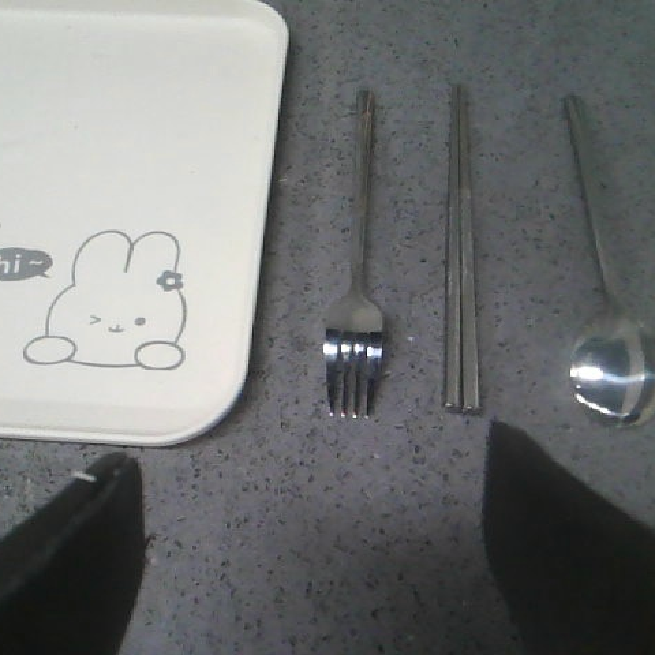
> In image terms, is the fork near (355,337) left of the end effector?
no
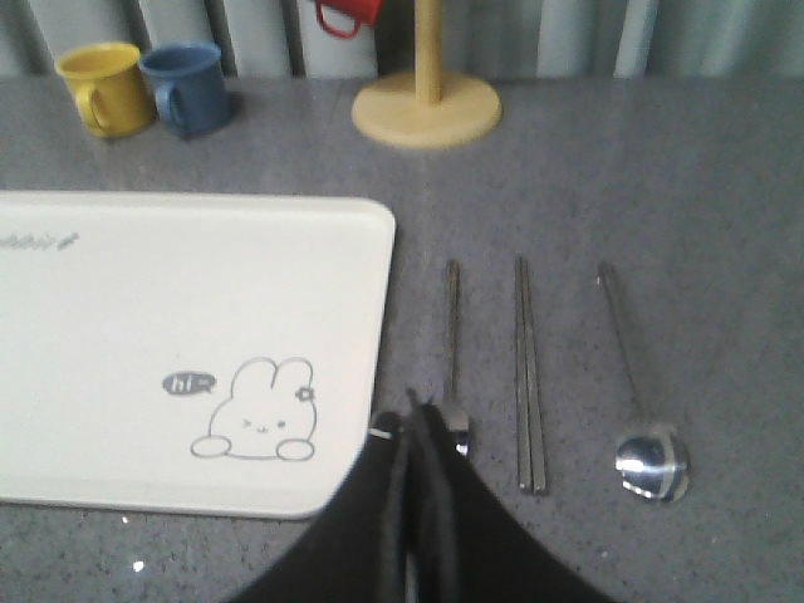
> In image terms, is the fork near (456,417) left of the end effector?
no
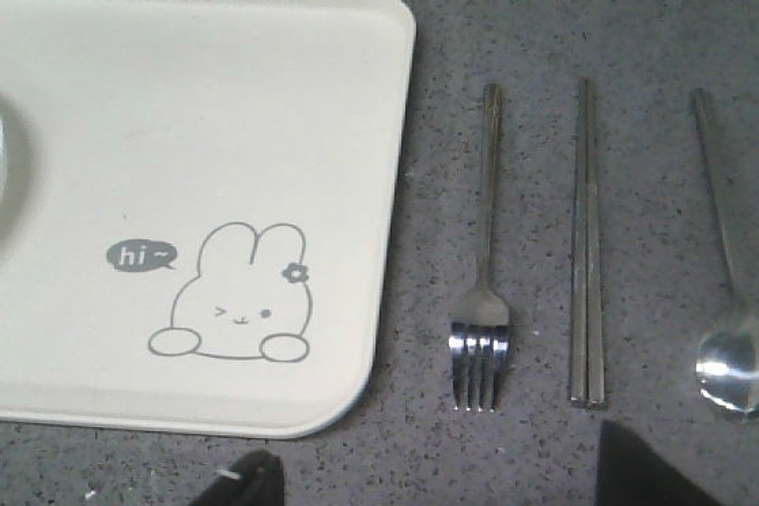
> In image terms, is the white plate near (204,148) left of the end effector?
yes
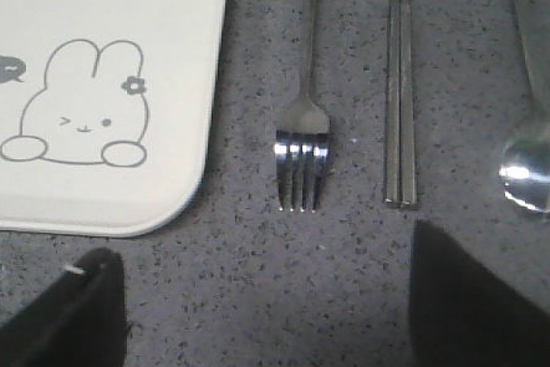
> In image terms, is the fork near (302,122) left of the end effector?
no
